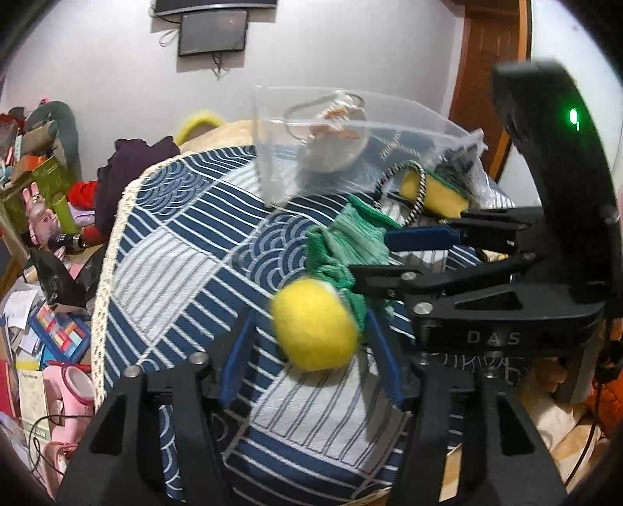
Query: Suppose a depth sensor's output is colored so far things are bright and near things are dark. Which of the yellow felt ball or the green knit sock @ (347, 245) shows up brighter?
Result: the green knit sock
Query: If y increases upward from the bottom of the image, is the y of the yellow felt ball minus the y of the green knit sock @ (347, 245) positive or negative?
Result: negative
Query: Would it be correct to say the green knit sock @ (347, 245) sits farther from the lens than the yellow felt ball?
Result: yes
